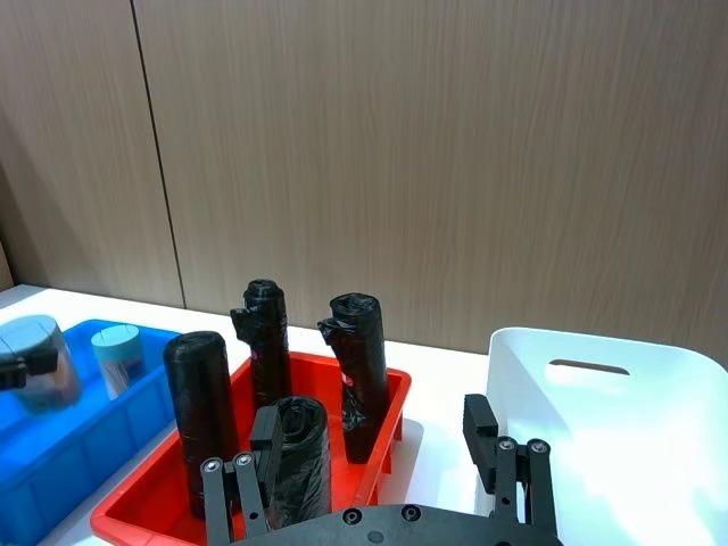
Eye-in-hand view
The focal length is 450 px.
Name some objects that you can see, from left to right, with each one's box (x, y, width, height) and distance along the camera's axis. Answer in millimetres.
1. blue plastic bin: [0, 320, 177, 226]; 353 mm
2. clear plastic jar: [0, 315, 82, 100]; 352 mm
3. red plastic bin: [91, 353, 320, 193]; 343 mm
4. clear plastic jar: [91, 324, 53, 75]; 488 mm
5. black plastic bag roll: [164, 331, 75, 187]; 326 mm
6. black plastic bag roll: [230, 280, 61, 130]; 433 mm
7. black plastic bag roll: [266, 396, 65, 133]; 243 mm
8. black plastic bag roll: [318, 293, 71, 170]; 388 mm
9. white plastic bin: [487, 328, 241, 218]; 444 mm

